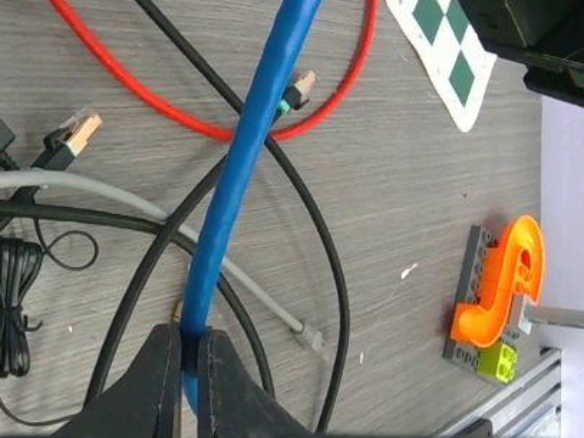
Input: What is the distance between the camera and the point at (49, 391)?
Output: 0.274 m.
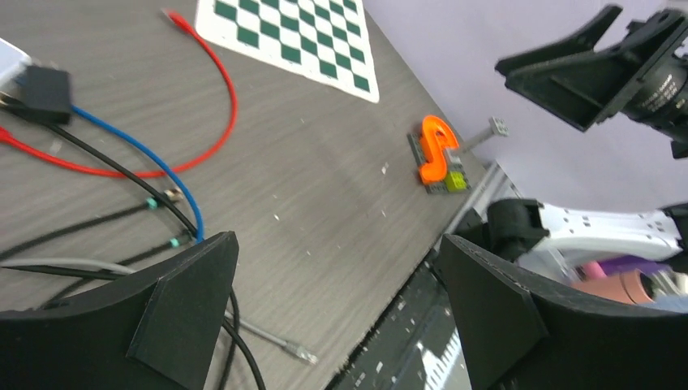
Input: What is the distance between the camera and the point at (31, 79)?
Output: 0.325 m.
